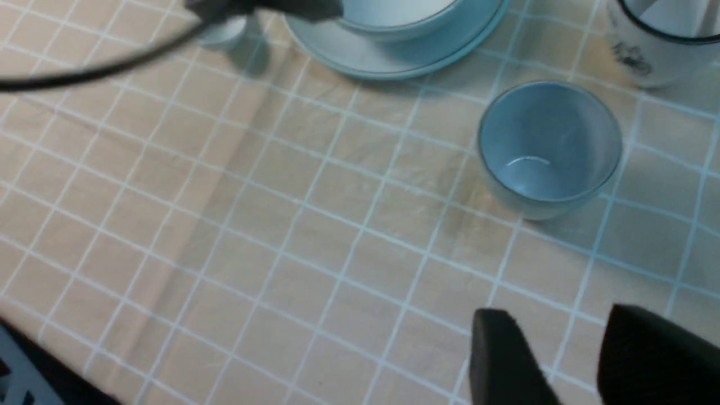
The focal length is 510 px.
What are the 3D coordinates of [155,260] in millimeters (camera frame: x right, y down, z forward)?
(-159, 36, 380)

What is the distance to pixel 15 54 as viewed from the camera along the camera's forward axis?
46.6cm

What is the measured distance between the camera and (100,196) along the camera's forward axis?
1.328ft

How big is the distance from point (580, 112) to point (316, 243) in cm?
18.9

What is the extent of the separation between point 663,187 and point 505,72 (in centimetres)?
13.1

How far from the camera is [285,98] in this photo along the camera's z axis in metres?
0.40

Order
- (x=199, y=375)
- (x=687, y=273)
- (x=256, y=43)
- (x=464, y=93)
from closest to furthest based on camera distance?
1. (x=687, y=273)
2. (x=199, y=375)
3. (x=464, y=93)
4. (x=256, y=43)

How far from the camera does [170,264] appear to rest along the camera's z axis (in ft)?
1.24

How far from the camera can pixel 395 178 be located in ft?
1.19

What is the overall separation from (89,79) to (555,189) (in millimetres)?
389

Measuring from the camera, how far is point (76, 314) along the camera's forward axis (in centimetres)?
38.0

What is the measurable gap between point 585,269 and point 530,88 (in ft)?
0.40

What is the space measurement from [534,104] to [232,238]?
0.23 meters

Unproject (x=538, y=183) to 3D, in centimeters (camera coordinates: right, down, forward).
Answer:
(11.2, -1.9, 34.0)

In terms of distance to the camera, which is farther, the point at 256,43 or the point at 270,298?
the point at 256,43

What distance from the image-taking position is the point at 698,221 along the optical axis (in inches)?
12.50

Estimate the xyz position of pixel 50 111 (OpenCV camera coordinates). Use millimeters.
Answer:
(-274, -87, 439)

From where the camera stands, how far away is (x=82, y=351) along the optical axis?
0.37 meters

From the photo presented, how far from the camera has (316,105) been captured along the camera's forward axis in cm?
39.2

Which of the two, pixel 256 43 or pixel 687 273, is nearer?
pixel 687 273

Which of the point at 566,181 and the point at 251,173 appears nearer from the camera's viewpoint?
the point at 566,181

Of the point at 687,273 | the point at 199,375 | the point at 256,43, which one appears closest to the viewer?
the point at 687,273

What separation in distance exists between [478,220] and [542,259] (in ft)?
0.16
